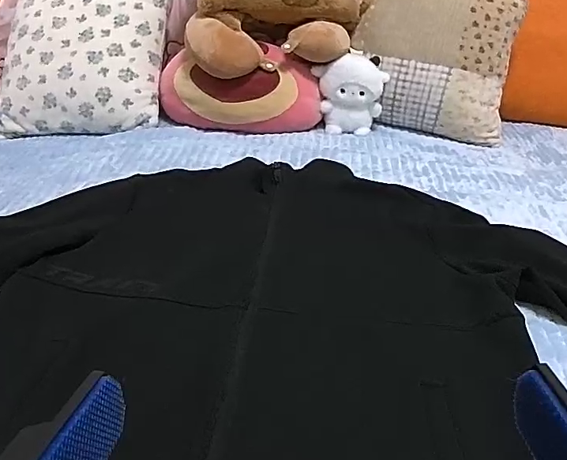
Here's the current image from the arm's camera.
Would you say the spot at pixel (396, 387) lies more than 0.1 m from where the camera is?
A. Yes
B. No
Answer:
A.
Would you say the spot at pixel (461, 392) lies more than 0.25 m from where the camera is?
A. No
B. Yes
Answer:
B.
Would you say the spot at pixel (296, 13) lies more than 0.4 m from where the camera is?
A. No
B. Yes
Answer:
B.
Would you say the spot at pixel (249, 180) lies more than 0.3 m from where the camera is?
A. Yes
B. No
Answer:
A.
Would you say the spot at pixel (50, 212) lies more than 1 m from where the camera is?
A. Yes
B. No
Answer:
B.
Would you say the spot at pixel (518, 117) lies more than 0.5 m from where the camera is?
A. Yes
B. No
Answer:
A.
